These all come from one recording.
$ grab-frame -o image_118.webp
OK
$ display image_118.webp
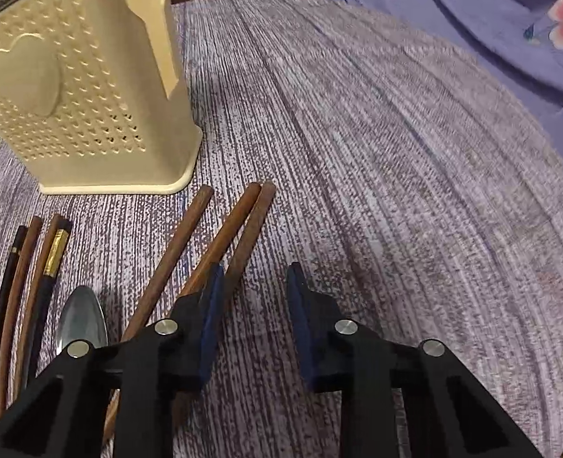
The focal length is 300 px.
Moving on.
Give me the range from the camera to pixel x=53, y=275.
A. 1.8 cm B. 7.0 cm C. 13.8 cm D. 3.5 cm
C.
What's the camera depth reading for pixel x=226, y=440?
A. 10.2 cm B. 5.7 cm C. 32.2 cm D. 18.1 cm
A.
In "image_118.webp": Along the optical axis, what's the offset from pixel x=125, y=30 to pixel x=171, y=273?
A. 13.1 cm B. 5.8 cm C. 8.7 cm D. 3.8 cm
B.
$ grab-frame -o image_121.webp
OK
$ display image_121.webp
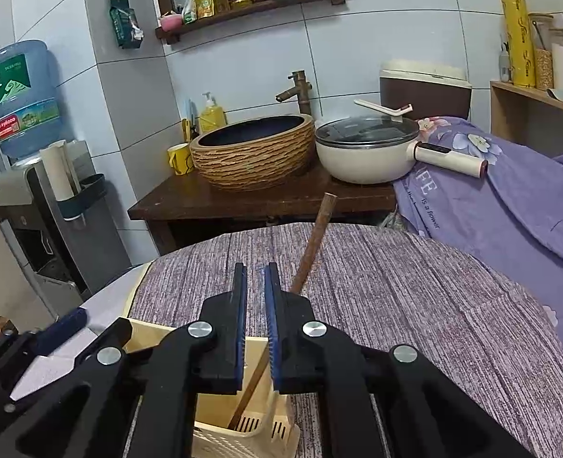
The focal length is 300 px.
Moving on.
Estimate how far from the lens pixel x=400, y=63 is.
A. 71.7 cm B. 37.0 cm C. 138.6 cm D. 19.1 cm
A.
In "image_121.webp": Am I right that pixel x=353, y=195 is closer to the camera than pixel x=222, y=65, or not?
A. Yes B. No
A.
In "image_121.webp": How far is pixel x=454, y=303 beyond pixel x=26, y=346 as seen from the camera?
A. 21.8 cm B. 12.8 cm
A.
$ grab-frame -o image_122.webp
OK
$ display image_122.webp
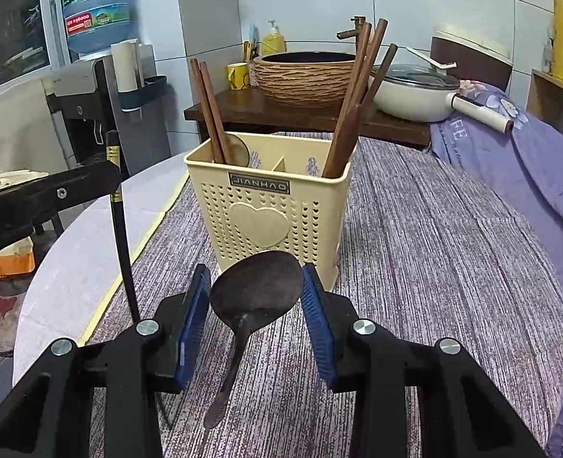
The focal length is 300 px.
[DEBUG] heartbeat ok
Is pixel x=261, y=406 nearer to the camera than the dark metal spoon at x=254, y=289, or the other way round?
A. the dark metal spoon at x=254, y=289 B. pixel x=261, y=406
A.
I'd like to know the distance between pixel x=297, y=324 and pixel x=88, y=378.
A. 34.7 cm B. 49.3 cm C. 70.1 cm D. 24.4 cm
D.
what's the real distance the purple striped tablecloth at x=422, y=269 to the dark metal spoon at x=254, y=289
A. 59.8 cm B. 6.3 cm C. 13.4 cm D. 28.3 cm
D.
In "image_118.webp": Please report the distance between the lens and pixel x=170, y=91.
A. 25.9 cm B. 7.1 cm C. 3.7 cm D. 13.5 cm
D.
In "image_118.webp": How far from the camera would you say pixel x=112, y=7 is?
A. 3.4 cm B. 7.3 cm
B.
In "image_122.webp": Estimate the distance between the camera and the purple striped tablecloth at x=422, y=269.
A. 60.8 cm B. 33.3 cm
B.
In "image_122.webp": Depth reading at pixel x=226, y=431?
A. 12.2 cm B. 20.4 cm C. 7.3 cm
B.
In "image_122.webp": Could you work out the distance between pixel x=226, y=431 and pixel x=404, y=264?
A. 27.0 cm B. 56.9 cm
A.
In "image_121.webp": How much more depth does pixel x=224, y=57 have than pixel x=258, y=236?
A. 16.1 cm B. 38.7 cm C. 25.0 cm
B.
